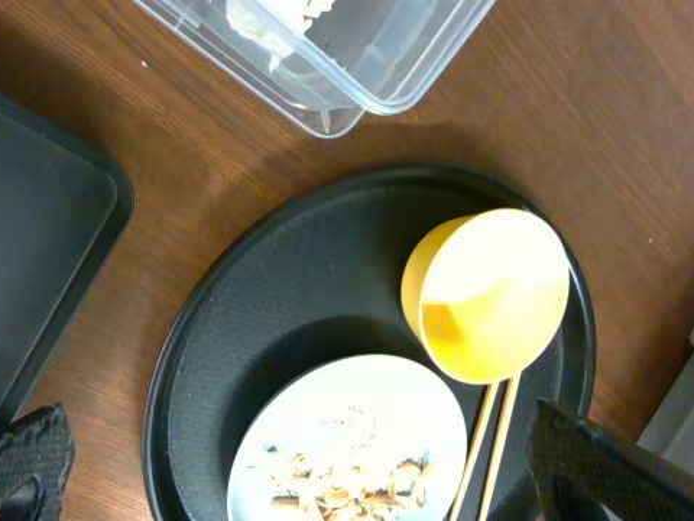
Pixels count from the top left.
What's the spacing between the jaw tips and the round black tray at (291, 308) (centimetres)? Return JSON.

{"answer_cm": 22.5}

